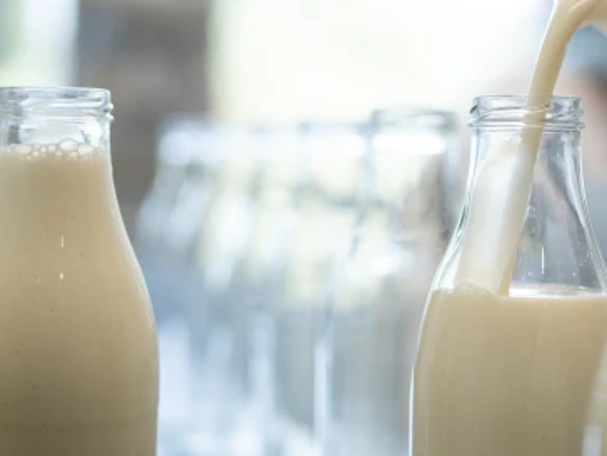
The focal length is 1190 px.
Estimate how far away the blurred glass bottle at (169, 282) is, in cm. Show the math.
Endpoints: (204, 120), (161, 443)
Real size ~ 37.5 cm
Size in the image = sqrt((204 - 161)**2 + (443 - 120)**2) = 326 px
Depth = focal length * real size / size in the image = 1190 * 37.5 / 326 = 136.9 cm
